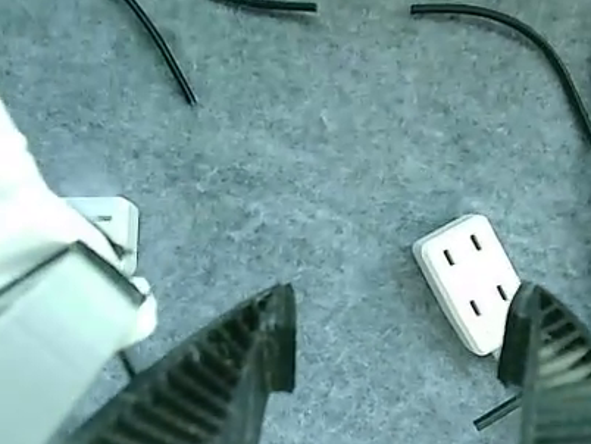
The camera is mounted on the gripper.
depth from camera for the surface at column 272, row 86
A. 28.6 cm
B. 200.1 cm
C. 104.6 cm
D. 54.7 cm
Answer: A. 28.6 cm
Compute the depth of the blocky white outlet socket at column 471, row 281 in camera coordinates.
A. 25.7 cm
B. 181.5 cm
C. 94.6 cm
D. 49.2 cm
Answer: A. 25.7 cm
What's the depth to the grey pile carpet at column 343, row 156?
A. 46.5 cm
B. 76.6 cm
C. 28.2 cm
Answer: C. 28.2 cm
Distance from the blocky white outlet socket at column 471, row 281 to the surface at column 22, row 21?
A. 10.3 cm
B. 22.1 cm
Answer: B. 22.1 cm
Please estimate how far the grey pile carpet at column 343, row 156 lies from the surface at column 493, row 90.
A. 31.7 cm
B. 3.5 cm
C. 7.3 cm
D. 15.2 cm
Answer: C. 7.3 cm
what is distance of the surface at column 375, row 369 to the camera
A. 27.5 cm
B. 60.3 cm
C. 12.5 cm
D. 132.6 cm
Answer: A. 27.5 cm
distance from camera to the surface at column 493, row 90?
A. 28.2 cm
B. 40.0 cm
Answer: A. 28.2 cm
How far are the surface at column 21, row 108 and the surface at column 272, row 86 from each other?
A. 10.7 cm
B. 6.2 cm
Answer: A. 10.7 cm
